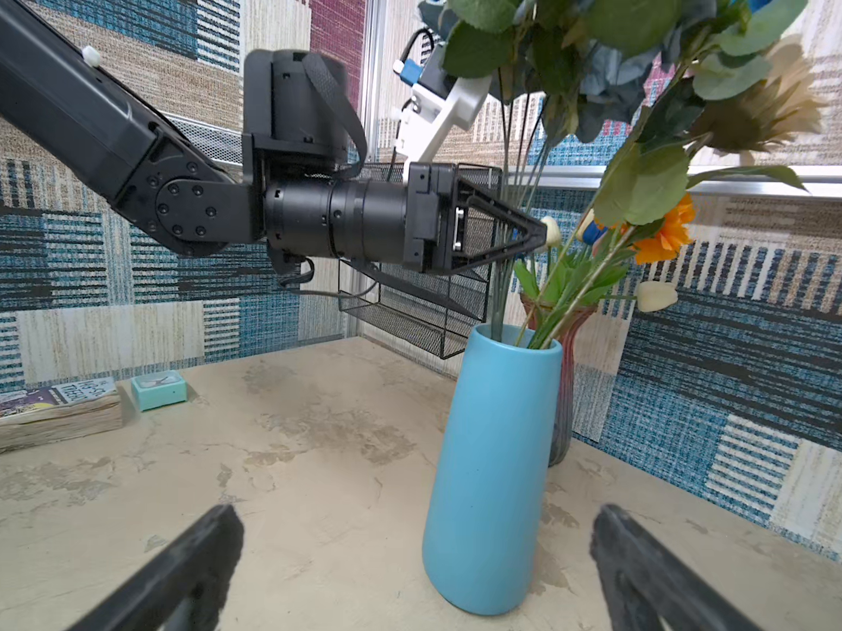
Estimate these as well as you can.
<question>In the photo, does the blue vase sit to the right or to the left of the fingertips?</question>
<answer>Right</answer>
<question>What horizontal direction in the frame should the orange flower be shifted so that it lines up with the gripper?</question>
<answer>Left</answer>
